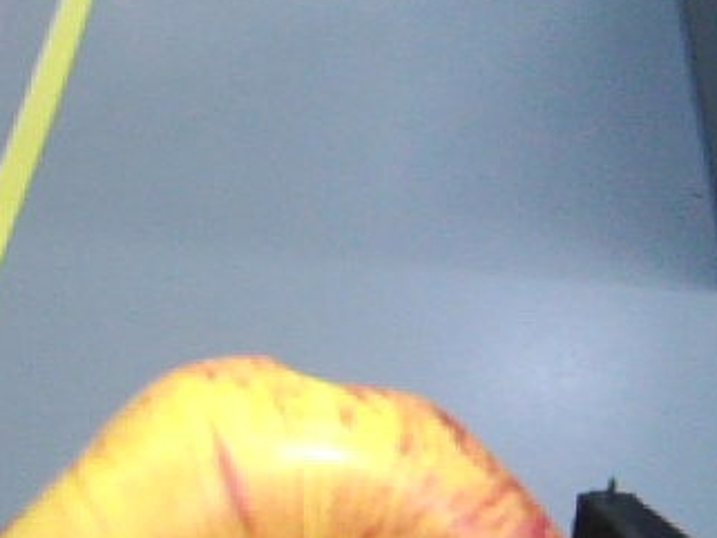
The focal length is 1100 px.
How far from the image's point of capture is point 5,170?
5.372 feet

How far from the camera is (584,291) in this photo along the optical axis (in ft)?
4.582

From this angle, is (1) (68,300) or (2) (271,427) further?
(1) (68,300)

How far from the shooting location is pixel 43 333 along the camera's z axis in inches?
56.12

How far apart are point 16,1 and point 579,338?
3.838 feet

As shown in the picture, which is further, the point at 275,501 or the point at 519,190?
the point at 519,190

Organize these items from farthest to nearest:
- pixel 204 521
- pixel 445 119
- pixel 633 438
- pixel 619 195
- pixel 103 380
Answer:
pixel 445 119 > pixel 619 195 > pixel 103 380 > pixel 633 438 > pixel 204 521

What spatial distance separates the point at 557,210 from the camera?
1.485 m

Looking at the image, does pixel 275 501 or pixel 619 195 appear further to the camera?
pixel 619 195

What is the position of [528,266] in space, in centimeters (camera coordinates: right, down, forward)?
(21.4, -0.3, 142.9)

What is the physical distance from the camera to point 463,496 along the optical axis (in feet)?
0.328

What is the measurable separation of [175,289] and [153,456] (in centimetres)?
137.8

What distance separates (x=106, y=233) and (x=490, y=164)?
1.783 ft

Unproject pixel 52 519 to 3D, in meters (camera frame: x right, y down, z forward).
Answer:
(-0.027, 0.022, 0.095)

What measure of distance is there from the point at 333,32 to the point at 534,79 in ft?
1.096

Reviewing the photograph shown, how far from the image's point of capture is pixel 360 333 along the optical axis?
138.2 cm

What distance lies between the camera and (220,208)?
1.543 m

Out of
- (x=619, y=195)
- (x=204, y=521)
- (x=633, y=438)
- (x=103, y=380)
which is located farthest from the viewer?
(x=619, y=195)

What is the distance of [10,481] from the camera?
1290mm

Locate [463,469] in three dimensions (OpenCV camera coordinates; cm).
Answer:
(1.0, 1.8, 10.2)

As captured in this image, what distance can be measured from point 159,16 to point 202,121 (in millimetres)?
288

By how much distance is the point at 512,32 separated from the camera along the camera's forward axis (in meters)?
1.725
